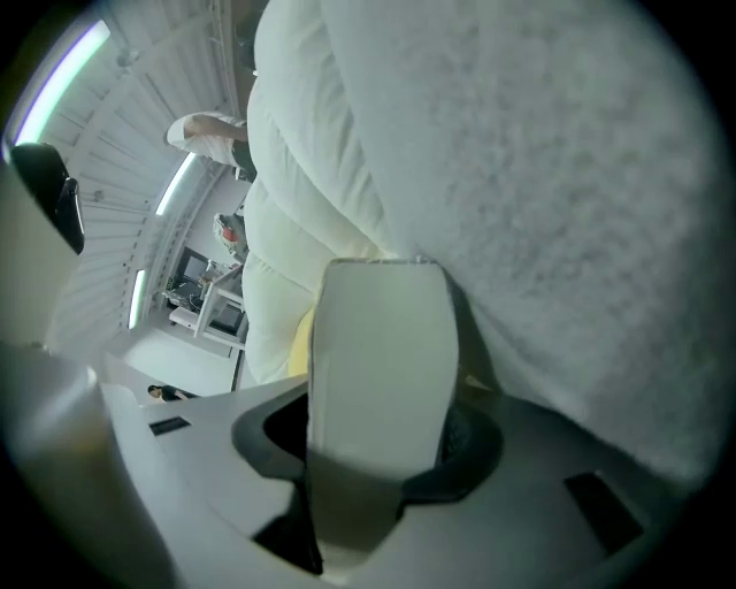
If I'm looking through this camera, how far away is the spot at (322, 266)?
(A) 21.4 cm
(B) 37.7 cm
B
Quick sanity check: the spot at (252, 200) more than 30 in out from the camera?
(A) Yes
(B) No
B
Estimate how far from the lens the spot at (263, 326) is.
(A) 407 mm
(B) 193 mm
A
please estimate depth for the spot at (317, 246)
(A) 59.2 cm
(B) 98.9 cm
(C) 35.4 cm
C
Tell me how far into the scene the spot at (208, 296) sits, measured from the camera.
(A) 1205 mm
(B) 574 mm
A
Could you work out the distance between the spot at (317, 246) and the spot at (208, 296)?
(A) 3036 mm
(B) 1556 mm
B
